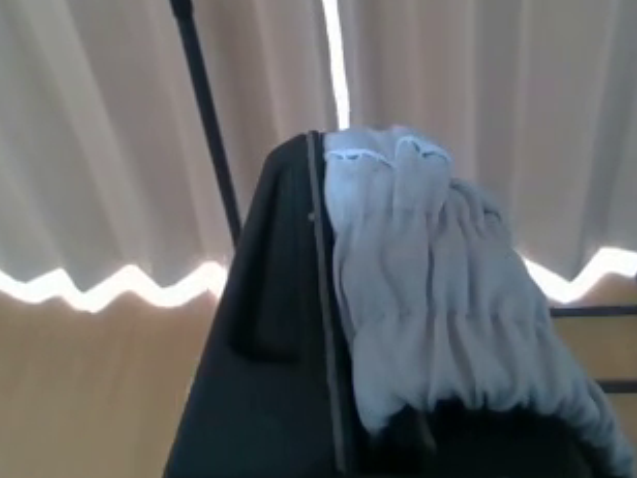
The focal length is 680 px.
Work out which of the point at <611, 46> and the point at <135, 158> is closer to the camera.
the point at <611, 46>

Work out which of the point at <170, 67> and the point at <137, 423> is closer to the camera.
the point at <170, 67>

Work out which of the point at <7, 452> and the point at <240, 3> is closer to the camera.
the point at <240, 3>

